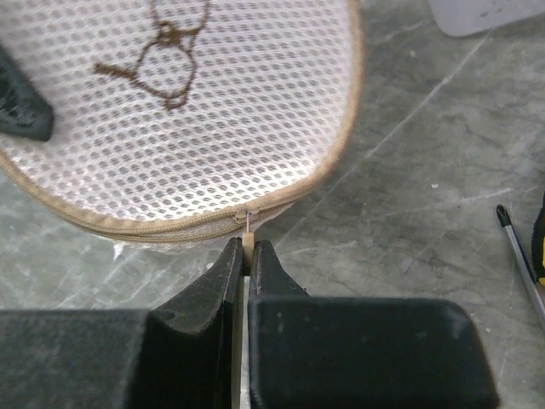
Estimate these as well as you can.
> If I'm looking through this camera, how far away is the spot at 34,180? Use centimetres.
13.8 cm
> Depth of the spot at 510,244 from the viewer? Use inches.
9.1 in
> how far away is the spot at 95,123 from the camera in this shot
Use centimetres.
14.2 cm
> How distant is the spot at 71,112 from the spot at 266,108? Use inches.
3.0 in
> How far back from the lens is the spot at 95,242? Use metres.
0.317 m
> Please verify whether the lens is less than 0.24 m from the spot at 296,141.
yes
